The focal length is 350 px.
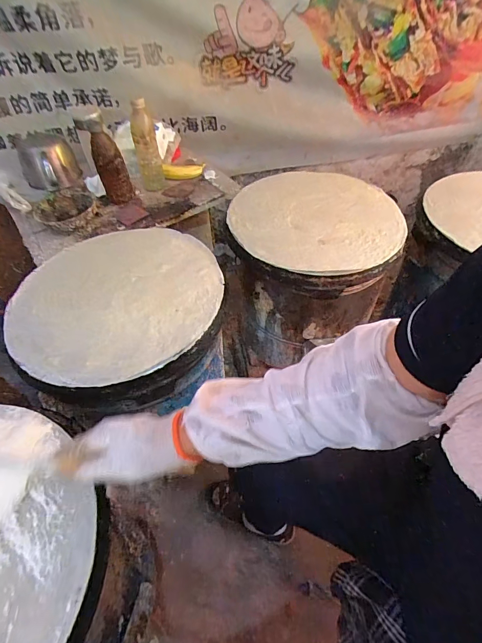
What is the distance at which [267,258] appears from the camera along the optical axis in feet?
2.311

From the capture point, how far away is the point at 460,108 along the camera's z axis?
128.7 centimetres

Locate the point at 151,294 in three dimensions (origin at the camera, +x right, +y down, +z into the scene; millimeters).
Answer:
(-160, -48, 632)

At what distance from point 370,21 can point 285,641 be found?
1.712m

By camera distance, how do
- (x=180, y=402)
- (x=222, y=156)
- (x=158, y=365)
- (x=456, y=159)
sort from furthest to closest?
(x=456, y=159), (x=222, y=156), (x=180, y=402), (x=158, y=365)

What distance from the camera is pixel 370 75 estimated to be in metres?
1.147

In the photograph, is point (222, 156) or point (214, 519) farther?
point (222, 156)

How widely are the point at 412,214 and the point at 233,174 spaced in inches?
32.06

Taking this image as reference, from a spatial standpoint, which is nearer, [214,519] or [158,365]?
[158,365]

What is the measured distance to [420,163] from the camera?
1404 mm

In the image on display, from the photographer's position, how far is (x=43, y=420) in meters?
0.502

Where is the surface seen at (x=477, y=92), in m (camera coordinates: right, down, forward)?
(0.844, -0.817, 1.259)

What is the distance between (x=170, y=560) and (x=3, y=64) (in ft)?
5.003

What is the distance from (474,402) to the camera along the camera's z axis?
0.228m

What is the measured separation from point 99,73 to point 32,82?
23.9cm

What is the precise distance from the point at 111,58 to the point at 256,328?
872 millimetres

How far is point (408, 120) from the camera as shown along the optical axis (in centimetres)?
126.0

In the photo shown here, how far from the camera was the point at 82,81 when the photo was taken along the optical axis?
1.066m

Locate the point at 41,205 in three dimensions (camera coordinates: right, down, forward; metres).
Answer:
(-0.509, -0.297, 0.902)

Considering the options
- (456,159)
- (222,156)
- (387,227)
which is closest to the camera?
(387,227)

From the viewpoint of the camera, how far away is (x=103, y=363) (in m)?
0.553

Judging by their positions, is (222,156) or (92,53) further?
(222,156)

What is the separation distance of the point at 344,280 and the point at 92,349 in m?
0.473
